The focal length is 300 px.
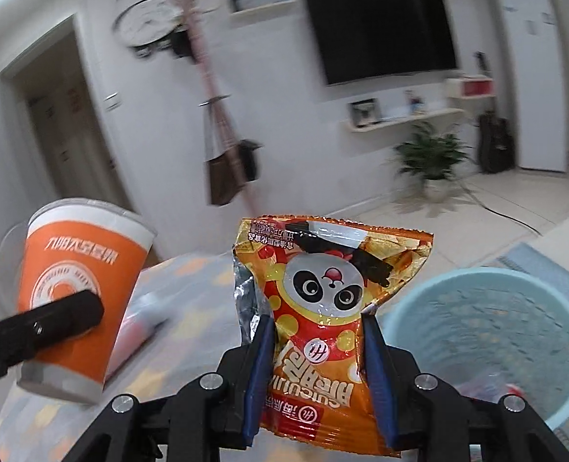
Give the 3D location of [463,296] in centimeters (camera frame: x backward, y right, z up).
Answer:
(-37.7, 26.1, -9.4)

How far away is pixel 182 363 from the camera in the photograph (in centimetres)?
27.7

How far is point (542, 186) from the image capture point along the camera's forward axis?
5.334 feet

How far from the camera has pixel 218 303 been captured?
34.4 centimetres

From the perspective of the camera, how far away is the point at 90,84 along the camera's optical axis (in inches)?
54.64

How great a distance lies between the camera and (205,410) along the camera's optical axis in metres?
0.066

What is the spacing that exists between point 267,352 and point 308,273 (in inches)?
1.35

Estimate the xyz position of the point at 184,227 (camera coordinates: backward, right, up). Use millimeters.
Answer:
(-1854, -643, 32)

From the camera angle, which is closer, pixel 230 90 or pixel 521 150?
pixel 230 90

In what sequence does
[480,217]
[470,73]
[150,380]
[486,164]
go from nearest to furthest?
[150,380] → [480,217] → [470,73] → [486,164]

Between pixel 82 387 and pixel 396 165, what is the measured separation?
83.15 inches

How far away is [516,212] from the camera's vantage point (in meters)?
1.477

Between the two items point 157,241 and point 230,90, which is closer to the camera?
point 230,90

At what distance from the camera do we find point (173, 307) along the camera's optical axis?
367mm

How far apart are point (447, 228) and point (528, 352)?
140.5cm

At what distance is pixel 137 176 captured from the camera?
66.14 inches

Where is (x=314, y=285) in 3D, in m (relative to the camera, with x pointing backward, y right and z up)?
(-0.112, 0.011, -0.020)

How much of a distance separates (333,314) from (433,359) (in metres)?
0.422

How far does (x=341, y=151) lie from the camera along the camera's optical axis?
6.097 ft

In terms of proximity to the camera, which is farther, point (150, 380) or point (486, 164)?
point (486, 164)

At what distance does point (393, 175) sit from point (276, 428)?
6.846 ft

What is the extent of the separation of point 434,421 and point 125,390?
12.74 inches

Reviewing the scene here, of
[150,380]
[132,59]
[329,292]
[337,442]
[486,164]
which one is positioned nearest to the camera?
[337,442]
